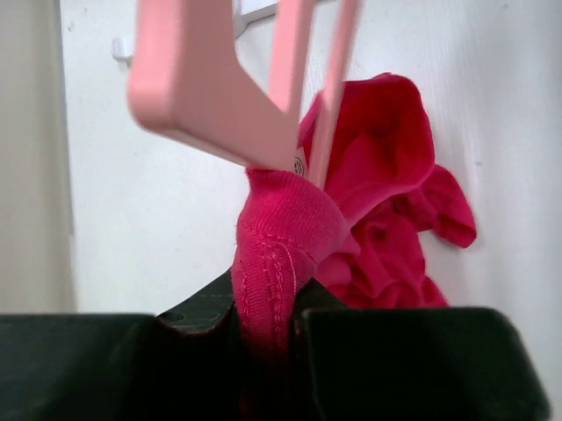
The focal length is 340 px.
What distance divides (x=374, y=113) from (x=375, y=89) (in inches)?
0.70

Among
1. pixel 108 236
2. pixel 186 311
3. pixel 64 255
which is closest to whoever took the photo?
pixel 186 311

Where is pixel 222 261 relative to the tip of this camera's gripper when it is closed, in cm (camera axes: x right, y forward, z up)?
(-7.2, 28.9, -4.3)

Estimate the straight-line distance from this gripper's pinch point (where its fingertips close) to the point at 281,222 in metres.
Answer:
0.061

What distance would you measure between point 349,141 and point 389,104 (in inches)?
1.50

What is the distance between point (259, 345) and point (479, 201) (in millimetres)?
317

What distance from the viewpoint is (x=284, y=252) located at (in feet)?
0.282

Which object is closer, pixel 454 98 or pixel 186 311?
pixel 186 311

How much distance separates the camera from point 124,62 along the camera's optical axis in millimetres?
517

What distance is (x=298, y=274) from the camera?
0.086m

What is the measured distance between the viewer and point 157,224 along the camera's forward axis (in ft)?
1.585

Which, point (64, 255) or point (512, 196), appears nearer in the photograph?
point (512, 196)

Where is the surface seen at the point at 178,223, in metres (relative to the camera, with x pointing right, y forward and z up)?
(-0.143, 0.468, -0.011)

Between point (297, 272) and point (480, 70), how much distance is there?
0.341 m

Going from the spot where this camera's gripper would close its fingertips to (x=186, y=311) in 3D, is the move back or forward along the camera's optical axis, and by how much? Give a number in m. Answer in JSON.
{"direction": "back", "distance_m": 0.071}

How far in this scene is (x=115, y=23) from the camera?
1.724 ft

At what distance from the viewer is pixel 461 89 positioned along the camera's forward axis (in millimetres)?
333

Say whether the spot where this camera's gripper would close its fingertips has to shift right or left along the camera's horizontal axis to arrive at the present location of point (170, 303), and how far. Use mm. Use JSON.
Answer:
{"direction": "left", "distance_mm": 149}

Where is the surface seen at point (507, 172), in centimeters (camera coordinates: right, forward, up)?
(20.8, 31.7, 4.0)

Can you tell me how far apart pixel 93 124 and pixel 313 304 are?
1.892 ft

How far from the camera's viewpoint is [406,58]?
0.354 m

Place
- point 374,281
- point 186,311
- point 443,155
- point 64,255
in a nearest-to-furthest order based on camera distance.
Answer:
point 186,311
point 374,281
point 443,155
point 64,255

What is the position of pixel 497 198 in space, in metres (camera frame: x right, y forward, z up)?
(0.201, 0.319, 0.016)

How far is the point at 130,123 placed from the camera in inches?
20.02

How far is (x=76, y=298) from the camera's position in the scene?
21.59 inches

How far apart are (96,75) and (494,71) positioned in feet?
1.807

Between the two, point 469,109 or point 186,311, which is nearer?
point 186,311
